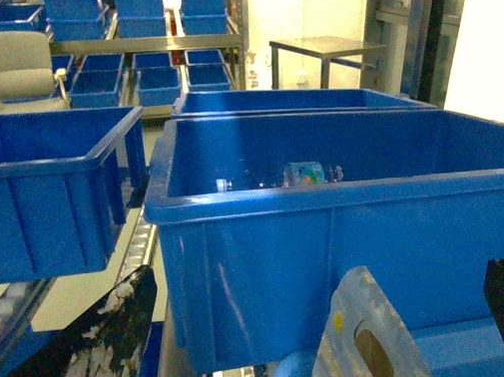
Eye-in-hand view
Is the handle cutout on the left or right of the gripper as seen in the photo? Use a full sentence.
Compared with the jaws, the handle cutout is off to the right.
Tell me whether the jaws would still fall short of the handle cutout once pushed 9 cm along their axis. Reply YES or NO.
NO
From the hand camera, give the handle cutout's vertical offset from the gripper centerline. Use a full sentence.
In the wrist camera image, the vertical offset of the handle cutout from the gripper's pointing line is 12.4 cm down.
